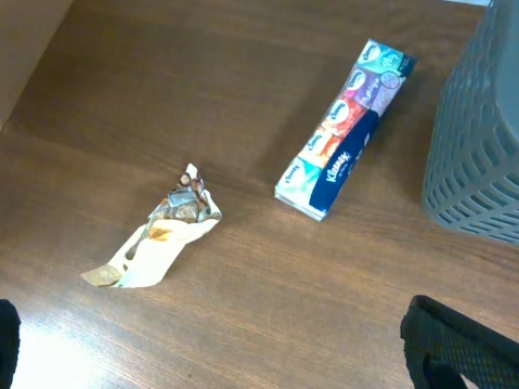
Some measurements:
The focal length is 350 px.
1. For alignment with the basket @ (x=497, y=195), would you move the gripper left or right?
right
2. What is the Euclidean distance from the gripper fingertips to the wrapper @ (x=186, y=215)? Roughly is fine.
approx. 0.36 meters
3. distance camera the basket @ (x=497, y=195)
Roughly is fine.
approx. 0.29 meters
